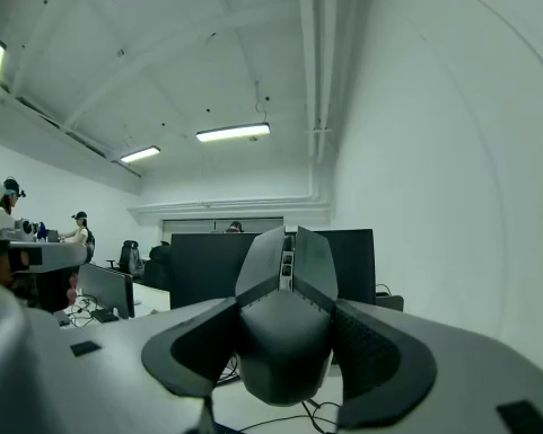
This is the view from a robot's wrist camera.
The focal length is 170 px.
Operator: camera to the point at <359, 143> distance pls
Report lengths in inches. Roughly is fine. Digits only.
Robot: 63
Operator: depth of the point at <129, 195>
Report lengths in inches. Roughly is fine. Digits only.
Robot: 175
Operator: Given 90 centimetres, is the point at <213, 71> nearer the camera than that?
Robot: No
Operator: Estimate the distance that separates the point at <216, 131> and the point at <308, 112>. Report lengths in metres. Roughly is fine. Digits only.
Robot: 1.42
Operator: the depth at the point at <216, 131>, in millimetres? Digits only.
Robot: 2463
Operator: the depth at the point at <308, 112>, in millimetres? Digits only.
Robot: 2005
